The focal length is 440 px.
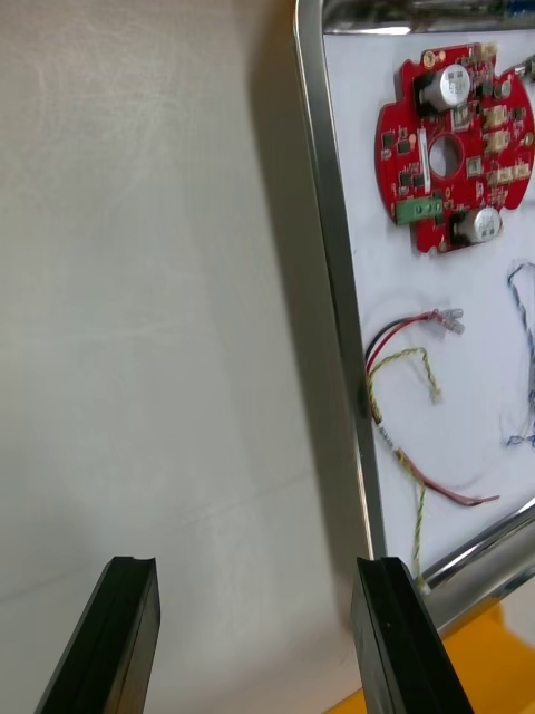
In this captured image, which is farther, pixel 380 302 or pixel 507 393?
pixel 507 393

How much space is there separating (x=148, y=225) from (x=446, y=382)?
0.176 m

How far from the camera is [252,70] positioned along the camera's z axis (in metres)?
0.173

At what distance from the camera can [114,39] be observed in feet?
0.494

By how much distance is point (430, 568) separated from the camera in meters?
0.287

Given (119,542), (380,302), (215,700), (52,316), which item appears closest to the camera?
(52,316)

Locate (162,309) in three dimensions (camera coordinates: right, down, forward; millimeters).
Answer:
(-38, -19, 177)

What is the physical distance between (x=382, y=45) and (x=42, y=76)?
0.138 m

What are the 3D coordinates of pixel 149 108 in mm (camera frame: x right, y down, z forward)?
(-40, -91, 160)

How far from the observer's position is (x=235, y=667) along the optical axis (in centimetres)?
23.6

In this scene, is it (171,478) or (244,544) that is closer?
(171,478)

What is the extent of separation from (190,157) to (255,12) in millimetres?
62

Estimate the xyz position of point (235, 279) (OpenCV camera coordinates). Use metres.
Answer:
(-0.009, -0.033, 0.188)

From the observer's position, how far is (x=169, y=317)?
0.587ft

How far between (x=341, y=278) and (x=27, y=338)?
0.122 metres

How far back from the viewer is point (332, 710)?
0.910ft

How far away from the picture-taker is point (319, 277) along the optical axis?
20.6cm

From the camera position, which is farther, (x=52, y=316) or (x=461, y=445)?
(x=461, y=445)

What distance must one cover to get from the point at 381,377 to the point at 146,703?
0.197m

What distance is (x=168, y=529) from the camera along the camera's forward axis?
19.9cm

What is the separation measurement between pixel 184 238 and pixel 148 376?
5.8 centimetres

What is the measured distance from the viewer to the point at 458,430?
257 millimetres

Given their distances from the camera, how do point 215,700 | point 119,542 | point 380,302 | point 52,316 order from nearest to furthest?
point 52,316
point 119,542
point 380,302
point 215,700
